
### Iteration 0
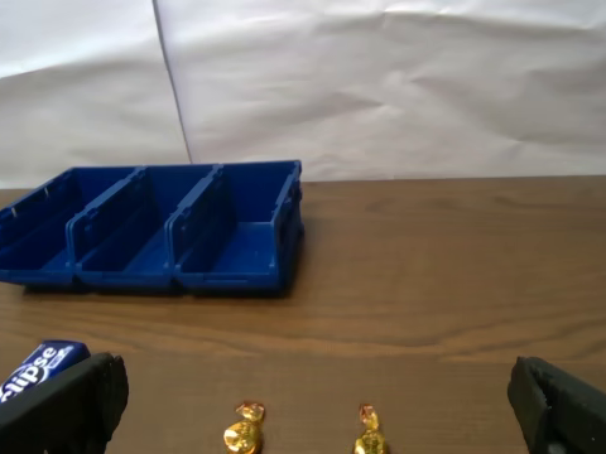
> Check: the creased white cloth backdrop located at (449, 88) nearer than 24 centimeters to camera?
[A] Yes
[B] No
B
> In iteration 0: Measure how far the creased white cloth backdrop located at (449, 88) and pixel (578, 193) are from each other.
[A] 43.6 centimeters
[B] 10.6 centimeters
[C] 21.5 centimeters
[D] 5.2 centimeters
C

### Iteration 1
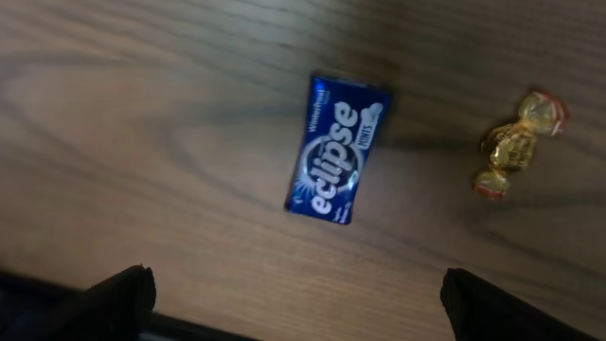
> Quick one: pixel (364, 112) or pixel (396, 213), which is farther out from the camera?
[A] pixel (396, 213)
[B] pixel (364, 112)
A
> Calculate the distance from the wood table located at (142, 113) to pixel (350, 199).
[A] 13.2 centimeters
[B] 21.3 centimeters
A
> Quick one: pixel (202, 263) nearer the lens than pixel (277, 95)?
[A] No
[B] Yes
A
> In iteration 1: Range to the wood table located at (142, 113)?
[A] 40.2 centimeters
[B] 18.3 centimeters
B

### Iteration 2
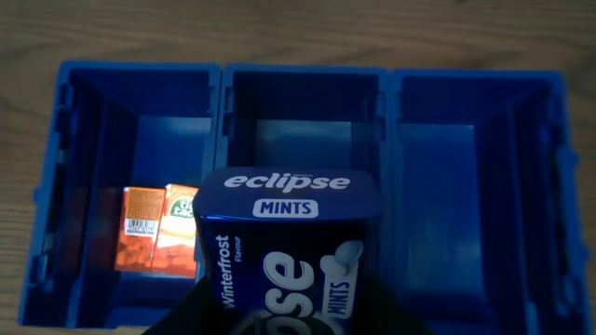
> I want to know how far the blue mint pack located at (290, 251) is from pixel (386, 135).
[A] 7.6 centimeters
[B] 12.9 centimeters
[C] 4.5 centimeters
B
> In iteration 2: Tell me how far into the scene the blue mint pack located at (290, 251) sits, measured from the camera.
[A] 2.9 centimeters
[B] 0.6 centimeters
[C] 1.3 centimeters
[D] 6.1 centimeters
D
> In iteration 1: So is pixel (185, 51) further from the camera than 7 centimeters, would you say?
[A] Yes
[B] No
A
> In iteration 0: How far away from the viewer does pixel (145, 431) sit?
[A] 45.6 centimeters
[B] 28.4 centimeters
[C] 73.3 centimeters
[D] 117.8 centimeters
B
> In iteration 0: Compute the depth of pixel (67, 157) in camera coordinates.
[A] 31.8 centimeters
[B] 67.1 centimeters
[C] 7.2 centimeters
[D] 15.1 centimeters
B
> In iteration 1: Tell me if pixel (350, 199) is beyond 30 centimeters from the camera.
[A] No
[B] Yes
A
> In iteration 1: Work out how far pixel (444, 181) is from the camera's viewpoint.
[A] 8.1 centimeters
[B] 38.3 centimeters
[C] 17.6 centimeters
C
